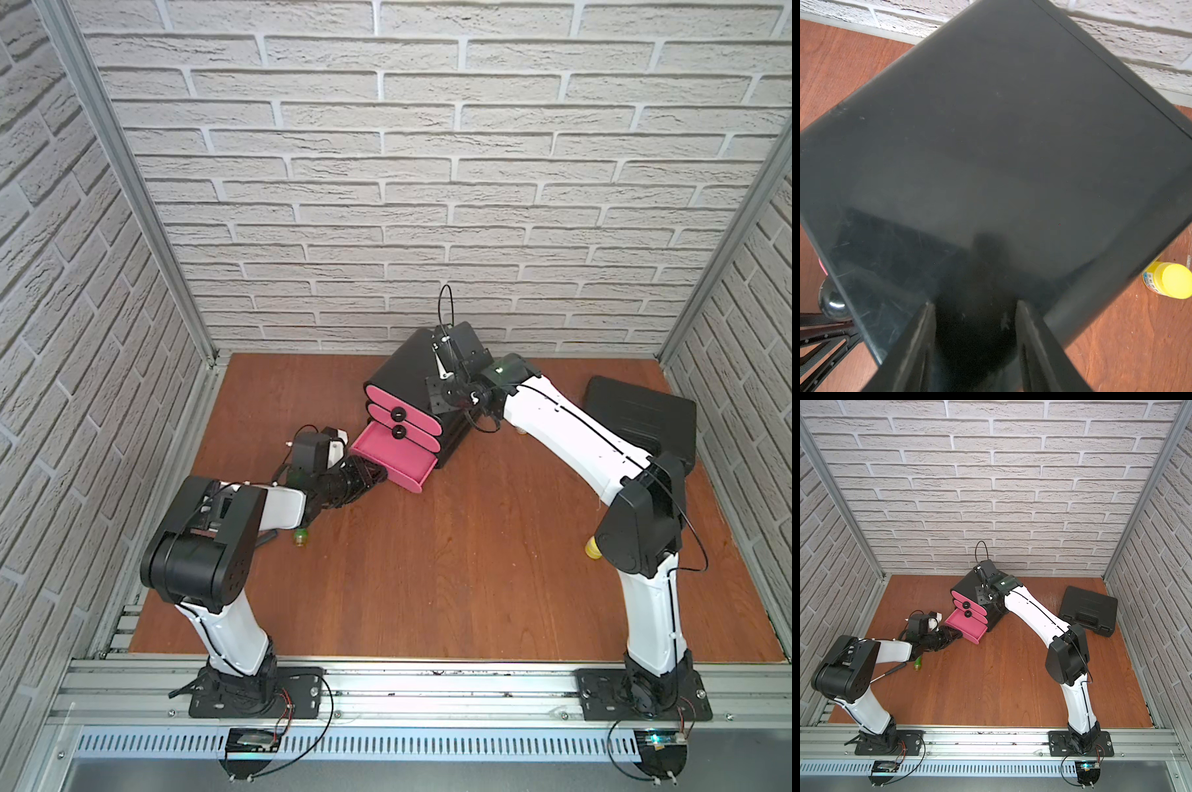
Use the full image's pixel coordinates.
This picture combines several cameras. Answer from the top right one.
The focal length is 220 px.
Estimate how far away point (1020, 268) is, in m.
0.10
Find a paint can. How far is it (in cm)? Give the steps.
Location: (1169, 280)
Edge pixels: (1166, 295), (1172, 262)
Apparent span = √((1172 - 1166)² + (295 - 262)²) = 34 px
Real span ≈ 3.4 cm
Distance = focal length × real span / apparent span = 220 × 3.4 / 34 = 22.0 cm
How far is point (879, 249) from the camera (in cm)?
11.0
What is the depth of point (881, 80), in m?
0.15
